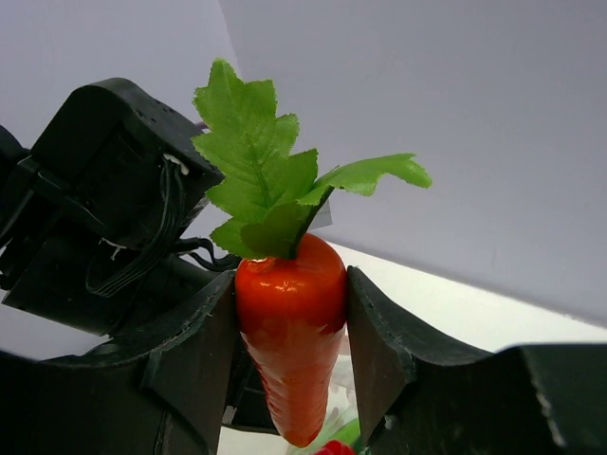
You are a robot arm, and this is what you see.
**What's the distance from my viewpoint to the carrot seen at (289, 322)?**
4.9 in

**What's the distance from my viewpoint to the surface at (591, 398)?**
1.2 in

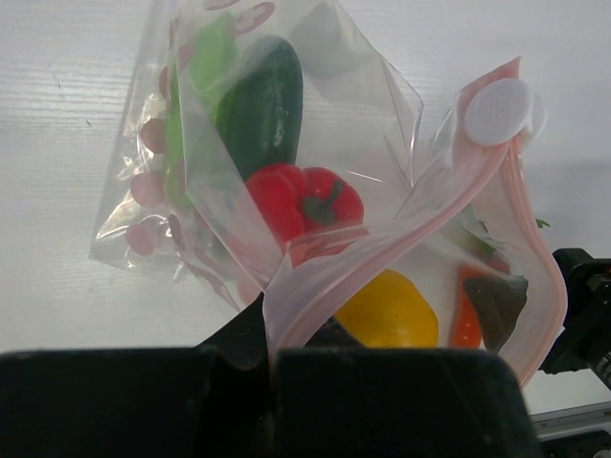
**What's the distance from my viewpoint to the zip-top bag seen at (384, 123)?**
12.8 in

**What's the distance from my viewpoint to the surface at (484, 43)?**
12.8 in

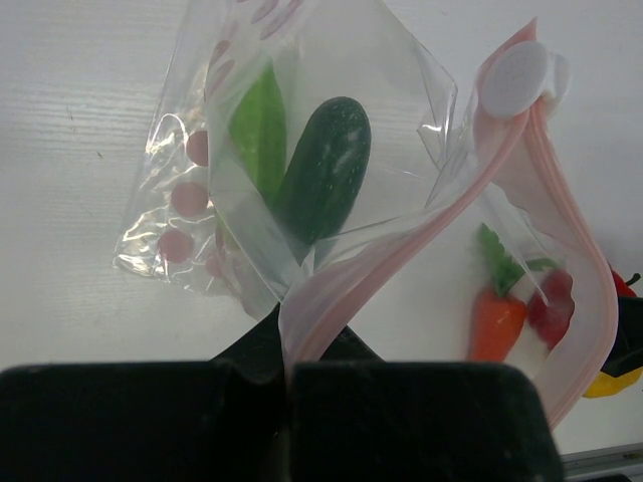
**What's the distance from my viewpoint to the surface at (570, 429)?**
17.8 in

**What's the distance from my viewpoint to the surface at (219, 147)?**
10.9 in

